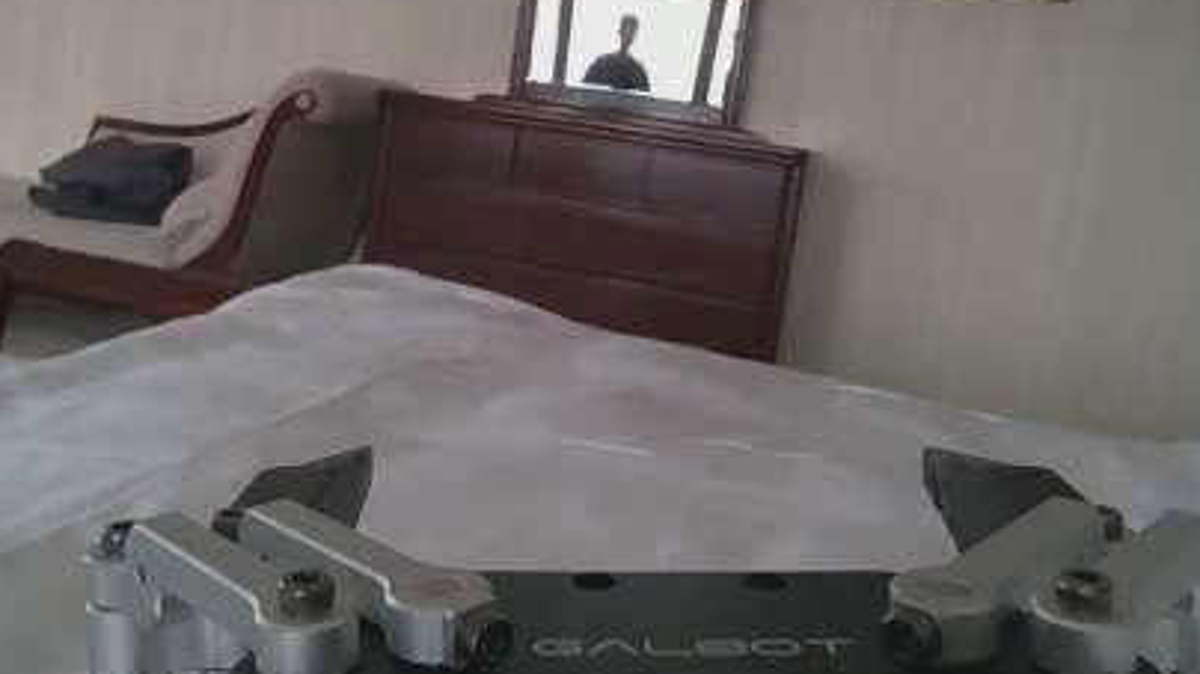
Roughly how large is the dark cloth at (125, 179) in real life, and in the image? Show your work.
True span: about 41.2 cm
Edge pixels: (42, 170), (186, 186)
Span in the image = sqrt((186 - 42)^2 + (186 - 170)^2) = 145 px
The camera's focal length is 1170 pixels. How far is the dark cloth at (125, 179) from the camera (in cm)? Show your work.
Distance from the camera = focal length * true span / span in the image = 1170 * 41.2 / 145 = 332.4 cm
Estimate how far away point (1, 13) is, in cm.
401.1
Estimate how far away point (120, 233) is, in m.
3.190
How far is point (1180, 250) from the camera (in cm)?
320.5
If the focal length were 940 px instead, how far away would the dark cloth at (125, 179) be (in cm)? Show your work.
Distance from the camera = focal length * true span / span in the image = 940 * 41.2 / 145 = 267.1 cm
